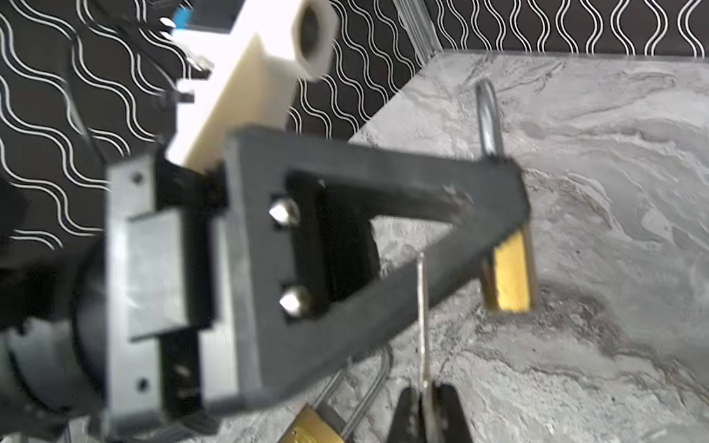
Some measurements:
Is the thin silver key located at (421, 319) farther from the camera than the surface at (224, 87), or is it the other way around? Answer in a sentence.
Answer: My answer is the surface at (224, 87).
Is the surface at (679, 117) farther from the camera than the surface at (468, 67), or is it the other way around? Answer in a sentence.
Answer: My answer is the surface at (468, 67).
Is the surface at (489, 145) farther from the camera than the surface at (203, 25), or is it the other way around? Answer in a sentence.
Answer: My answer is the surface at (203, 25).
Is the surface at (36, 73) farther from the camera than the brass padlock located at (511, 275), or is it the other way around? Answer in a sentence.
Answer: My answer is the surface at (36, 73).
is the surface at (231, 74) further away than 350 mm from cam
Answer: No.
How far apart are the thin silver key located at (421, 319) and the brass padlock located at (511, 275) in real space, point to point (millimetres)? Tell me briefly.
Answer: approx 27 mm
